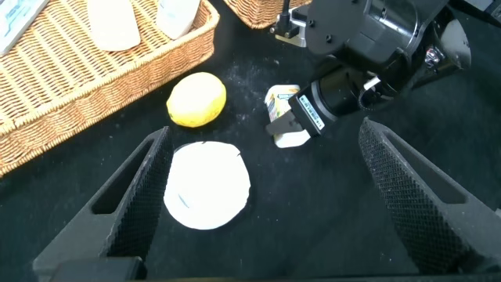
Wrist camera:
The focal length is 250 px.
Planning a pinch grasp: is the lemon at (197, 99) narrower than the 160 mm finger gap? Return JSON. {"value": true}
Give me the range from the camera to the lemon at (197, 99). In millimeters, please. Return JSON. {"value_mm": 314}
